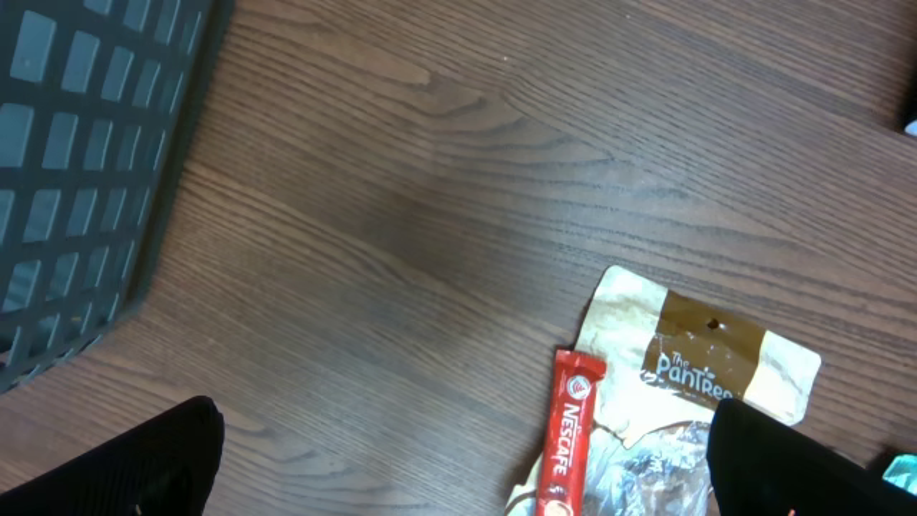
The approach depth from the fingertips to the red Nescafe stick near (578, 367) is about 175 millimetres.
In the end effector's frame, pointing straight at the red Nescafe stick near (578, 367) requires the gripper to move down.
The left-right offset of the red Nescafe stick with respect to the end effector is 78 millimetres to the right.
